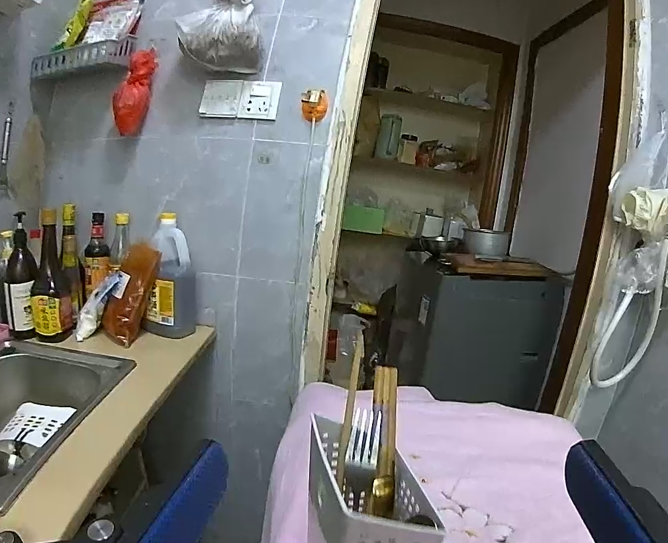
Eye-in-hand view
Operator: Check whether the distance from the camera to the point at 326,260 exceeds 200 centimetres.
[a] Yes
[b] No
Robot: [b] No
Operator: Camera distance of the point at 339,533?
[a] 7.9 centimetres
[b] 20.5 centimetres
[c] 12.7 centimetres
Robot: [b] 20.5 centimetres
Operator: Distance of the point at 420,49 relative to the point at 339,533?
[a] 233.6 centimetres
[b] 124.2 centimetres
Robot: [a] 233.6 centimetres
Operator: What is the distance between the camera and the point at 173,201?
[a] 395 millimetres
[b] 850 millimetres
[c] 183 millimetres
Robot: [b] 850 millimetres
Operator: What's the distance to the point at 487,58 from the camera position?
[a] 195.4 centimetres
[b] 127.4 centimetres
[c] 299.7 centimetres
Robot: [a] 195.4 centimetres
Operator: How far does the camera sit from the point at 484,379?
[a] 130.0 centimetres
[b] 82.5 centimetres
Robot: [a] 130.0 centimetres
